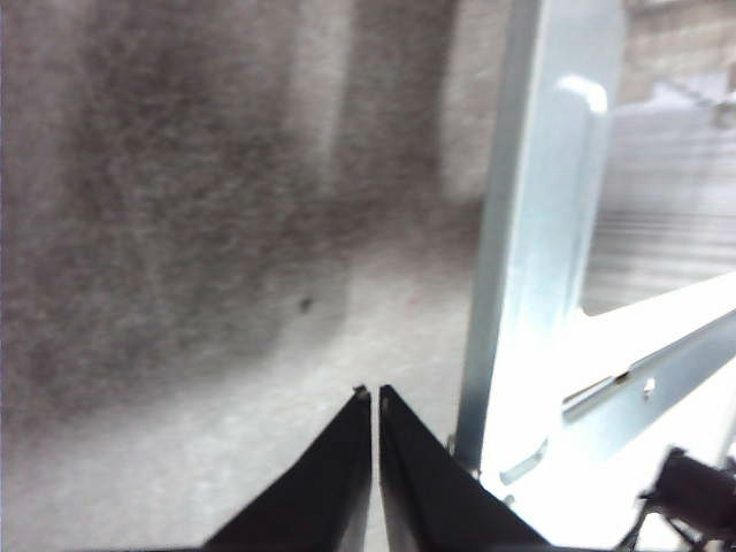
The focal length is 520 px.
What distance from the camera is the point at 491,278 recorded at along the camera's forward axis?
4.69 inches

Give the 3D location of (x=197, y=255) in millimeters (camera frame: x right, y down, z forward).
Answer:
(-36, -4, 106)

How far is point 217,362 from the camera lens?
11.8 cm

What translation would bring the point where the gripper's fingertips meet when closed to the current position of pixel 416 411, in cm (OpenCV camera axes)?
(1.3, 1.7, 5.8)

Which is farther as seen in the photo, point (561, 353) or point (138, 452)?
point (561, 353)

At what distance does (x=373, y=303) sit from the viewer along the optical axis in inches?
5.82

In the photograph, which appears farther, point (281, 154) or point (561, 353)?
point (561, 353)

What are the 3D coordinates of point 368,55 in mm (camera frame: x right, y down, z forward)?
(-2, -50, 119)

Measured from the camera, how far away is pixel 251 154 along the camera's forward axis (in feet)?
0.352

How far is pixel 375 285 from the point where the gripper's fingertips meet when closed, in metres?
0.036

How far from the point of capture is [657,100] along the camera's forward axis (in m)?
0.219

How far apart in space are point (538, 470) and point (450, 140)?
0.097 meters

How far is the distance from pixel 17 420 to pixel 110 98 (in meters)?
0.059

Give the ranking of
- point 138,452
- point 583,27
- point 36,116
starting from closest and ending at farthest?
point 36,116 < point 138,452 < point 583,27

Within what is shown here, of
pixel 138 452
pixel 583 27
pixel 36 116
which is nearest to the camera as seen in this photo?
pixel 36 116

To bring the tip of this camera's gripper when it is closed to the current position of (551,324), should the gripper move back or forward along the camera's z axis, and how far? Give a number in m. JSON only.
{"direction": "forward", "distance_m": 0.019}

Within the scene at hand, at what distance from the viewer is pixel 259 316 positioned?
0.399ft

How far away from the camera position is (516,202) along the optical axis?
116 millimetres

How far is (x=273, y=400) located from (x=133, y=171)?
66 mm

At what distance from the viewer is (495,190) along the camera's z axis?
0.389 ft

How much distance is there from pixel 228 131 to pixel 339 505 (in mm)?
71

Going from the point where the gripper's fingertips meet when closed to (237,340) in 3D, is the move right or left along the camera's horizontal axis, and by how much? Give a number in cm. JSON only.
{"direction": "left", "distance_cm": 3.3}

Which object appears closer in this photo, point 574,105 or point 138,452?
point 138,452

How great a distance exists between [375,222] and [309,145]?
0.030 meters

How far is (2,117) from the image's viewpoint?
3.07 inches

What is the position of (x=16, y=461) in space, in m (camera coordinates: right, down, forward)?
(-0.065, 0.034, 0.095)

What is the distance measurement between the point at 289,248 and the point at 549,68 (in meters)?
0.072
